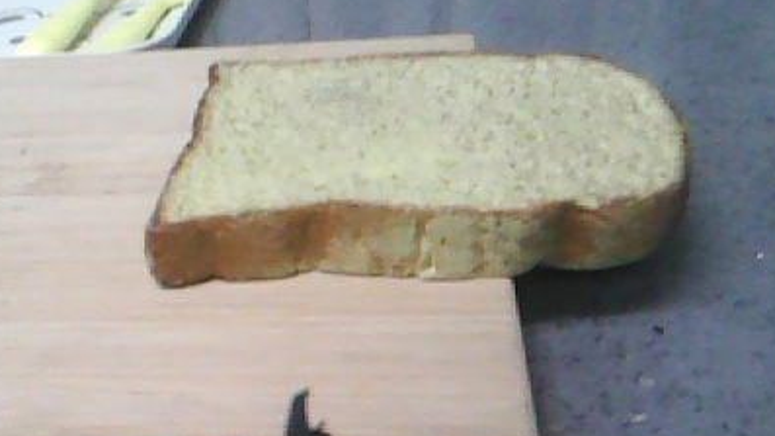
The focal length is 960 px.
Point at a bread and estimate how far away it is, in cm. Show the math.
Position in the image: (430, 165)
Endpoints: (170, 172), (685, 158)
Size in pixels = √((685 - 170)² + (172 - 158)²) = 515 px
Actual size ≈ 13.9 cm
Depth = focal length · actual size / size in pixels = 960 · 13.9 / 515 = 25.9 cm
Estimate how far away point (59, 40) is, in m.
0.461
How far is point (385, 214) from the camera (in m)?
0.247
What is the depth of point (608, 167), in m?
0.255
